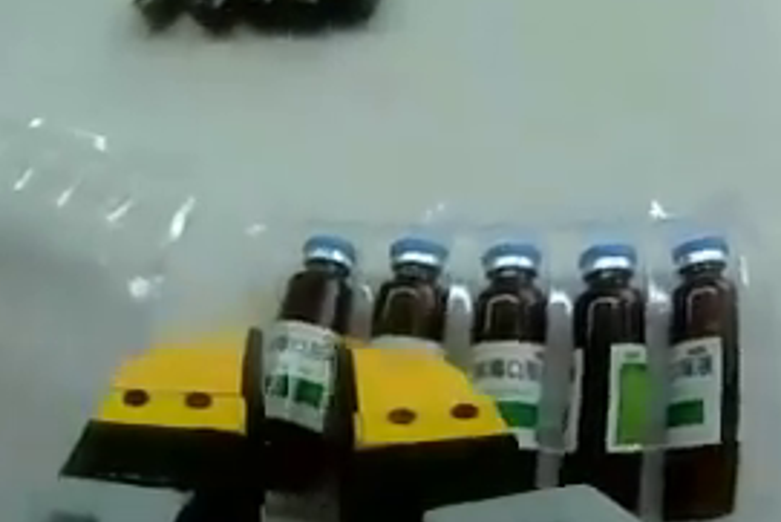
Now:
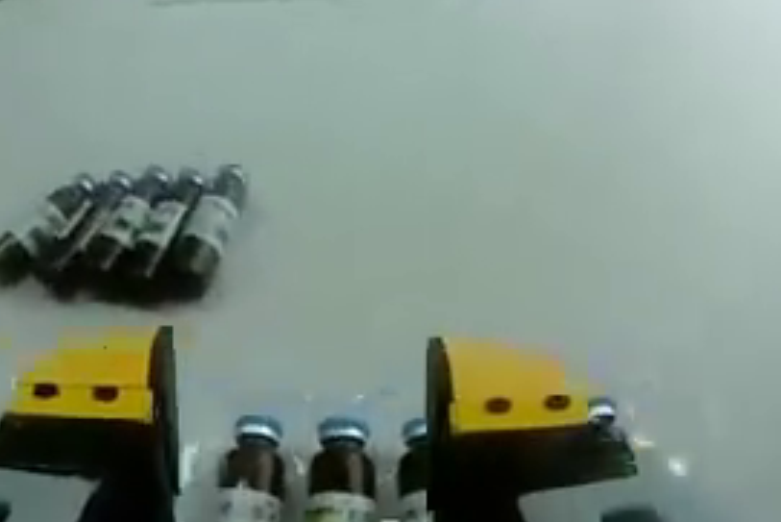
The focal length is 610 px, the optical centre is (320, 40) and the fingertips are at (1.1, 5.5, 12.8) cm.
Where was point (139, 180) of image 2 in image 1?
out of view
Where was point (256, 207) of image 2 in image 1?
out of view
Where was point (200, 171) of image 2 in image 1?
out of view
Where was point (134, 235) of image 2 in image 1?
out of view
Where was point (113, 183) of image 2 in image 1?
out of view
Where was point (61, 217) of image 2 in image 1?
out of view
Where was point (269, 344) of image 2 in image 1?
[434, 85]
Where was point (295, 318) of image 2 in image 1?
[468, 44]
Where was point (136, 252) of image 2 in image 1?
out of view
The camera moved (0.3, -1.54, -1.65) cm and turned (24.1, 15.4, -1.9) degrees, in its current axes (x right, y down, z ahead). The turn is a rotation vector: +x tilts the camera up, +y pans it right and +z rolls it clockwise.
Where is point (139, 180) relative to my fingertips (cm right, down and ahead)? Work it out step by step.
In image 1: out of view, so can't triangulate
Depth by eye ≈ 26.5 cm
Right of the camera ≈ -8.2 cm
Down from the camera ≈ 6.4 cm
Offset = (right, down, depth) - fingertips = (-8.2, 6.4, 26.5) - (1.1, 5.5, 12.8) = (-9.3, 0.9, 13.7) cm
Is that point where the fingertips would close? no
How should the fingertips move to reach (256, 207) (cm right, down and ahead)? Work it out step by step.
In image 1: out of view, so can't triangulate
Depth by eye ≈ 26.5 cm
Right of the camera ≈ -2.8 cm
Down from the camera ≈ 7.5 cm
Offset = (right, down, depth) - fingertips = (-2.8, 7.5, 26.5) - (1.1, 5.5, 12.8) = (-3.9, 2.0, 13.7) cm
Is that point where the fingertips would close? no
